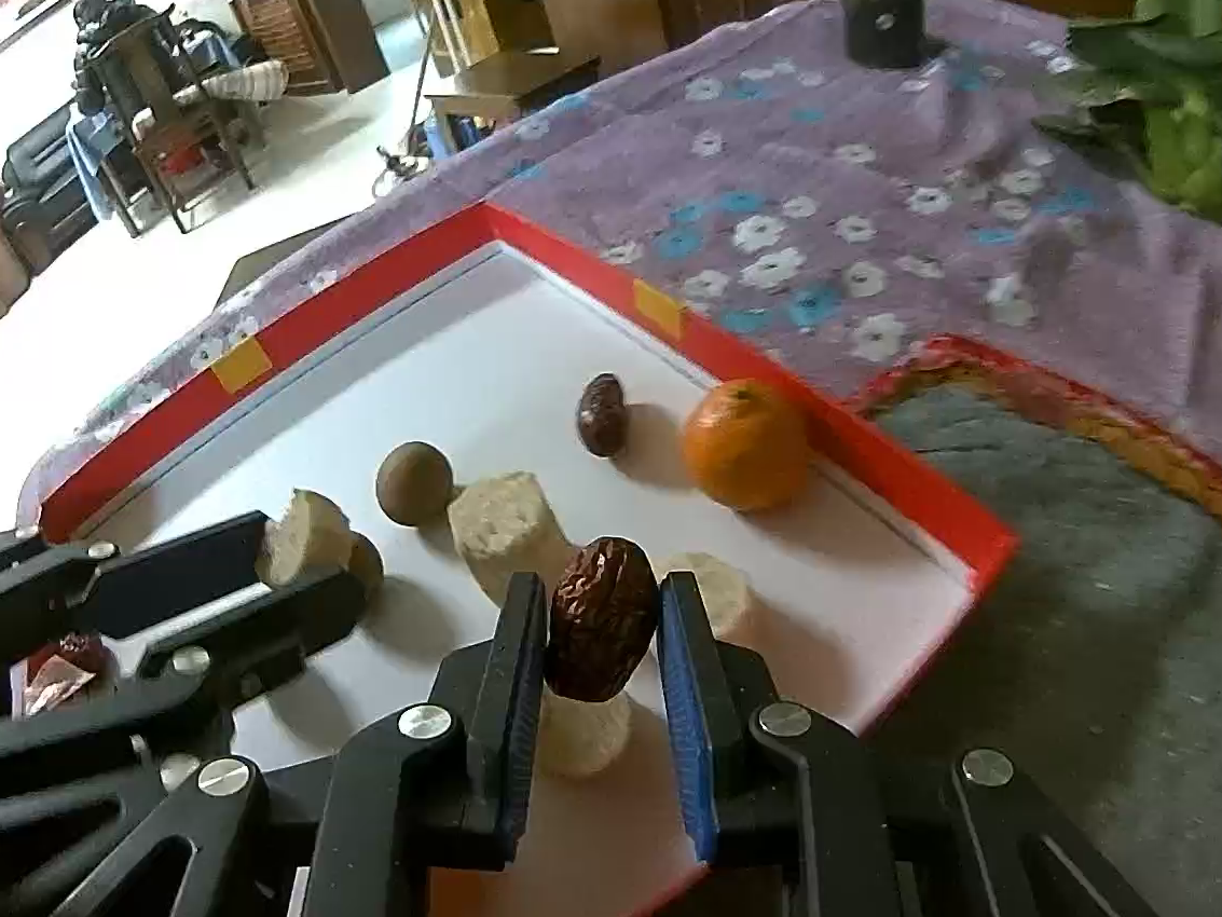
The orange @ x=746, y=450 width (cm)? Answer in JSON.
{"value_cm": 3.1}

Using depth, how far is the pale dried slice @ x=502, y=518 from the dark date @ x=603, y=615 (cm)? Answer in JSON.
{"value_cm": 5.6}

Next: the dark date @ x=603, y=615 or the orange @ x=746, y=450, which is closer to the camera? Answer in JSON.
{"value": "dark date"}

